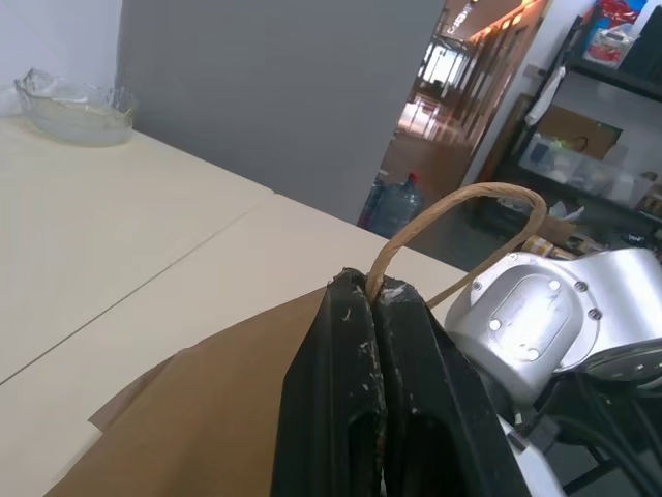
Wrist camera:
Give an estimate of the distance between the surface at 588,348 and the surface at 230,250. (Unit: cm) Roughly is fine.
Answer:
39
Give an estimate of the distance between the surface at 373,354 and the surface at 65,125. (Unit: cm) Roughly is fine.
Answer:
67
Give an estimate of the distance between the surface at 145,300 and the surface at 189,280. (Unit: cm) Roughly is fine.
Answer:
5
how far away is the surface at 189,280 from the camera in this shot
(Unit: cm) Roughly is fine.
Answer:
41
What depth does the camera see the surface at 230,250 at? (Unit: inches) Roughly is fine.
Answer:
19
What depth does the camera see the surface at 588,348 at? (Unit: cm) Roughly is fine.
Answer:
17
